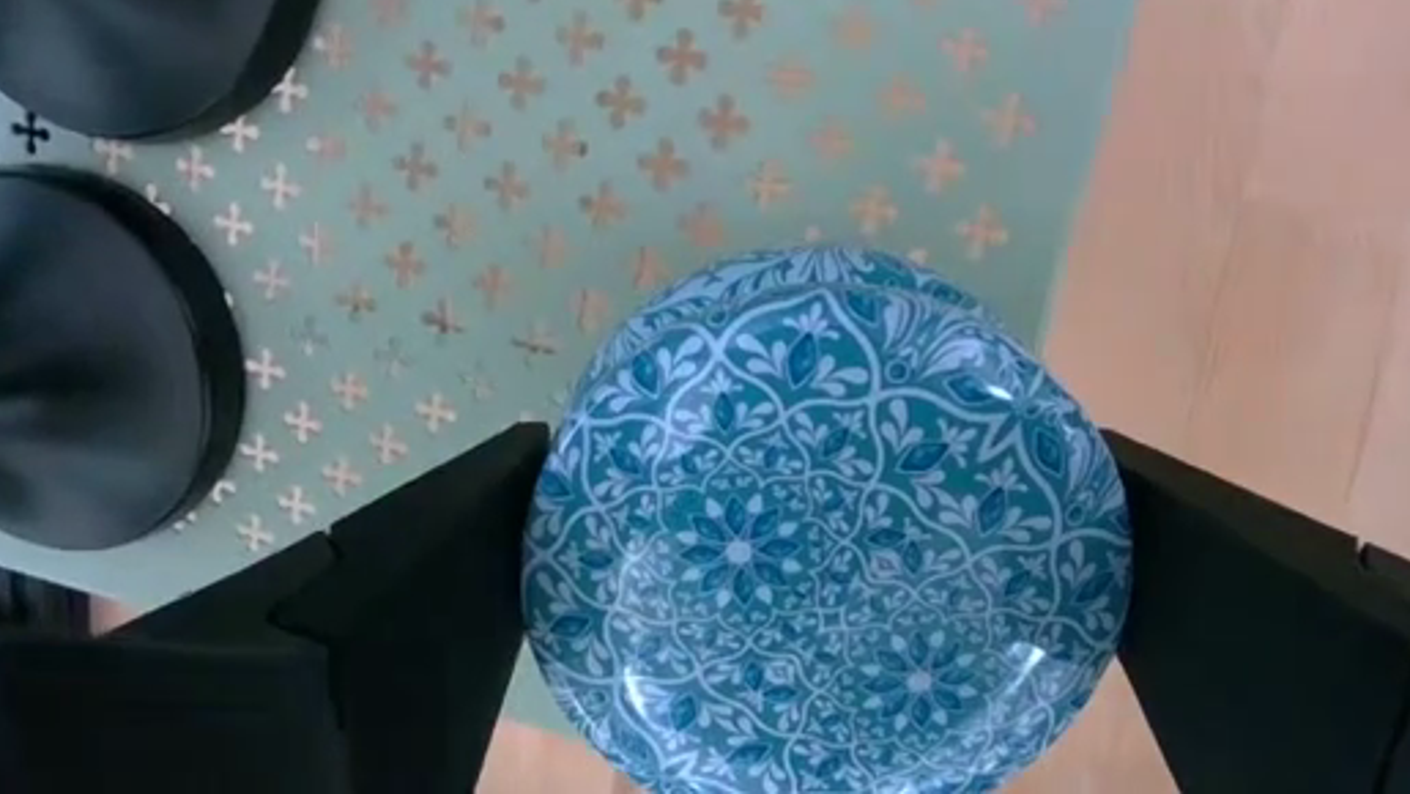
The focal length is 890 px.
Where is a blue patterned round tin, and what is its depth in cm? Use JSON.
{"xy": [828, 521], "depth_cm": 8.8}
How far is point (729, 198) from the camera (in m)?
0.13
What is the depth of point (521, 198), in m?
0.14
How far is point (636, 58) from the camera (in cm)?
13.2
